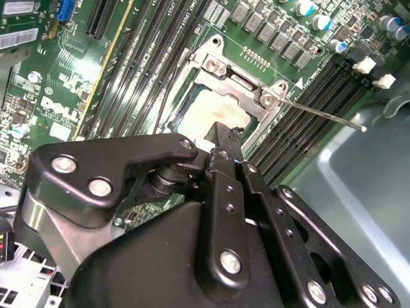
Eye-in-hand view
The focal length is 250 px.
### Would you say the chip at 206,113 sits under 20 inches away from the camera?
yes

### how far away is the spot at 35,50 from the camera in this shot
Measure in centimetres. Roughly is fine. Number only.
16

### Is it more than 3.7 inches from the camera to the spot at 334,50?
yes

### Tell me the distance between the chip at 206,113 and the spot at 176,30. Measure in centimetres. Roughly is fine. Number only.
6

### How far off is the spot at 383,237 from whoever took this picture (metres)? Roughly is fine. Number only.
0.14

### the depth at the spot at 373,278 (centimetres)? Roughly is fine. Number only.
9

